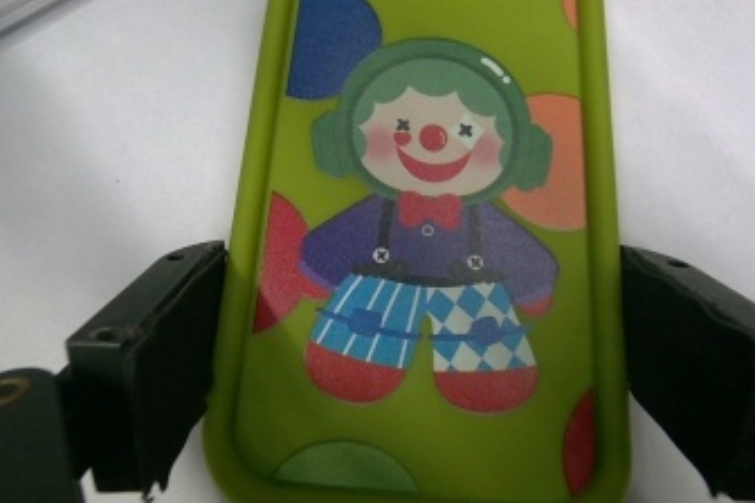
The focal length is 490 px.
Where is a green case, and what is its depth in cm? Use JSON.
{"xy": [419, 358], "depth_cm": 7.9}
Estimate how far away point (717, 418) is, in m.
0.063
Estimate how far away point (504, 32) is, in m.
0.097
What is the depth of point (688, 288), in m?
0.070
